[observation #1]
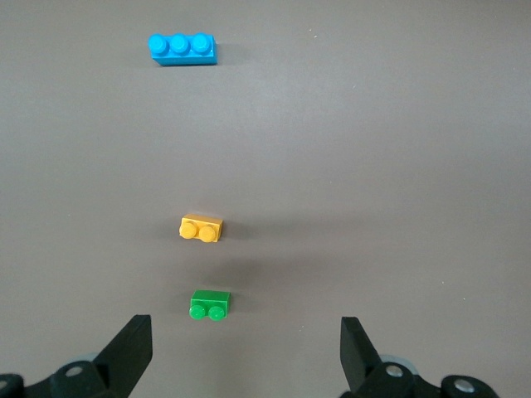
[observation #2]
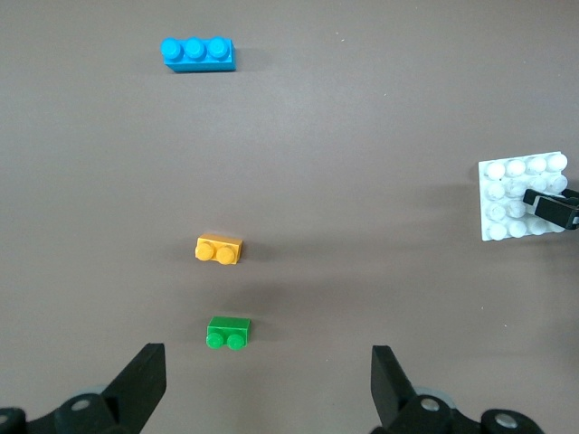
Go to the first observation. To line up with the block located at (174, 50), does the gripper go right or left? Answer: left
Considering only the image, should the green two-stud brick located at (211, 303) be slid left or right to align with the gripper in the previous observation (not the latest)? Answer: right
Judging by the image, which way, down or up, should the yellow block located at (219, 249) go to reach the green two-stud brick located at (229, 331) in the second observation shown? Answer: down
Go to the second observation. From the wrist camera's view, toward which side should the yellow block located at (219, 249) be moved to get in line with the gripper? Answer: right
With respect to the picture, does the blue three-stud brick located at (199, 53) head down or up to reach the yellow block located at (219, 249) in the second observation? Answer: down
